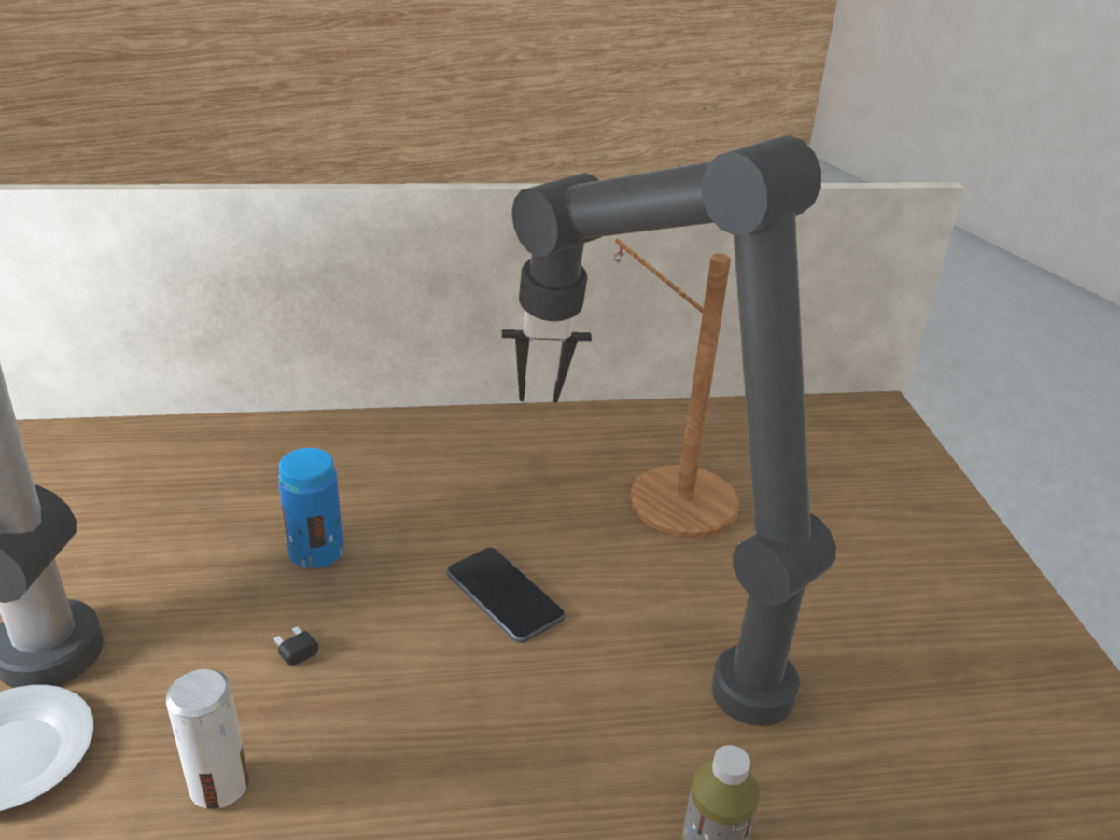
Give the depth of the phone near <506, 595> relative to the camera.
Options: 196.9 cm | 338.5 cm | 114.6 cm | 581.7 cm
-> 114.6 cm
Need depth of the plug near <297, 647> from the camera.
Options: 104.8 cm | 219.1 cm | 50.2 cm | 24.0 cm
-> 104.8 cm
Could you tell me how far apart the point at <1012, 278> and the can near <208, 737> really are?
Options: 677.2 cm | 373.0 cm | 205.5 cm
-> 373.0 cm
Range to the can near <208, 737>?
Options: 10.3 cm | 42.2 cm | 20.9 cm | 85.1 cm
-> 85.1 cm
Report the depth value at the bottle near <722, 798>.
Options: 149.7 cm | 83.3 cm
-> 83.3 cm
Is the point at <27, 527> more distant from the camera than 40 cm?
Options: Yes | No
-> Yes
